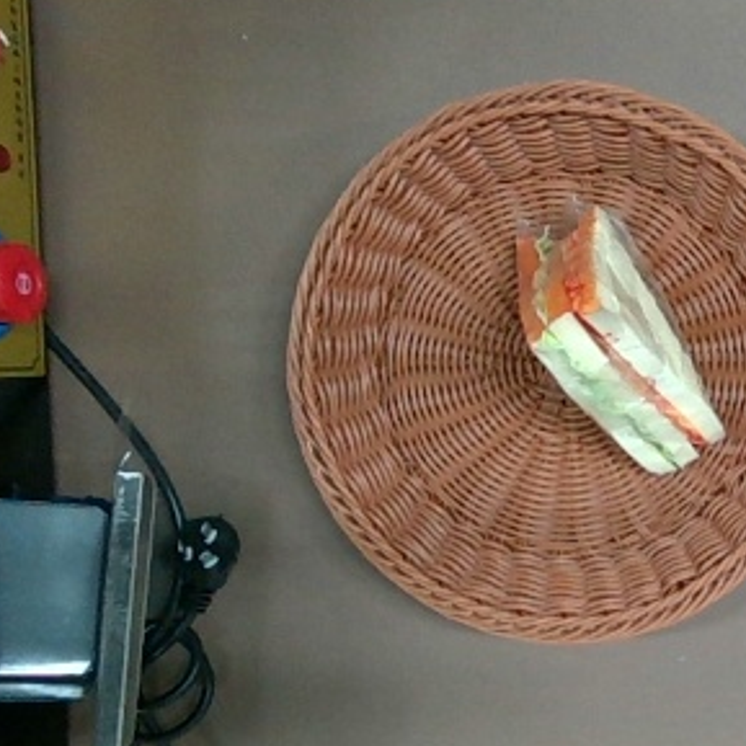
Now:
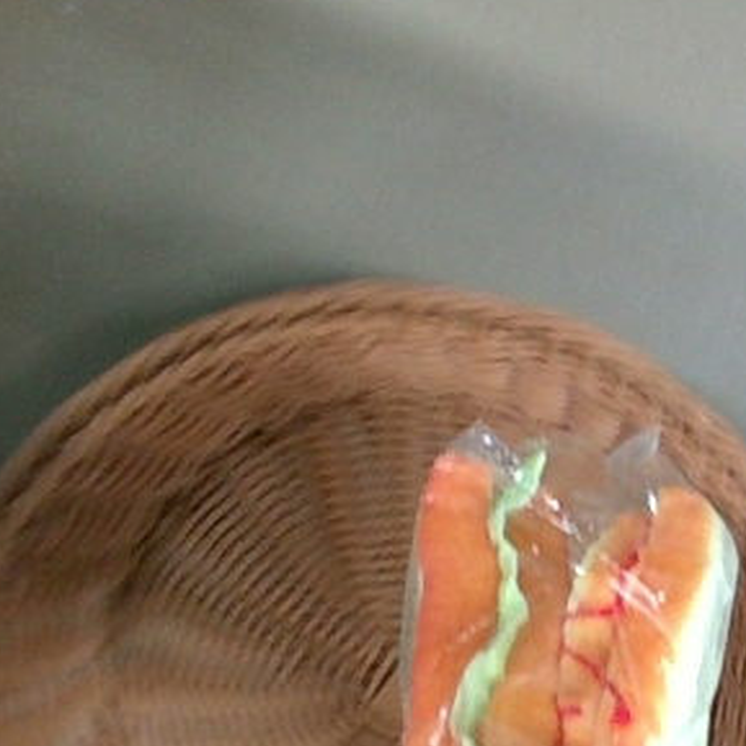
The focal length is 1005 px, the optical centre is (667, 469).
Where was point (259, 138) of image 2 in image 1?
[366, 66]
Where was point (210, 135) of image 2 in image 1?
[339, 76]
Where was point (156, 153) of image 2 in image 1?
[313, 98]
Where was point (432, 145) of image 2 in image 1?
[464, 32]
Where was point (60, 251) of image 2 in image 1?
[280, 176]
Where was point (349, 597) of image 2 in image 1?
[508, 318]
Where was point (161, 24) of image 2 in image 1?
[292, 23]
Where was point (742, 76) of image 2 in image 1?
out of view
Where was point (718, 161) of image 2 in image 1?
out of view
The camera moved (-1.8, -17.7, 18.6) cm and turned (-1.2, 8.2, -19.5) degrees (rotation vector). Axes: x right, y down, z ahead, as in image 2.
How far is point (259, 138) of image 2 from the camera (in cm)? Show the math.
Match in image 1: (366, 66)
Lens distortion: small
Without the rotation = (366, 66) rotated by (1.2, -8.2, 19.5) degrees = (368, -84)
Shift in y = -84 - 138 = -222 px
Pixels from centre = -84 - 469 = -553 px
Depth = (focal length * move down - pixels from centre * move ahead) / shift = (1005 * (-17.7) - (-553) * 18.6) / (-222) = (-17788.5 - (-10285.8)) / (-222) = -7502.7 / (-222) = 33.8 cm
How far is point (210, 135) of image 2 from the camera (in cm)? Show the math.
Match in image 1: (339, 76)
Lens distortion: small
Without the rotation = (339, 76) rotated by (1.2, -8.2, 19.5) degrees = (337, -86)
Shift in y = -86 - 135 = -221 px
Pixels from centre = -86 - 469 = -555 px
Depth = (focal length * move down - pixels from centre * move ahead) / shift = (1005 * (-17.7) - (-555) * 18.6) / (-221) = (-17788.5 - (-10323)) / (-221) = -7465.5 / (-221) = 33.8 cm
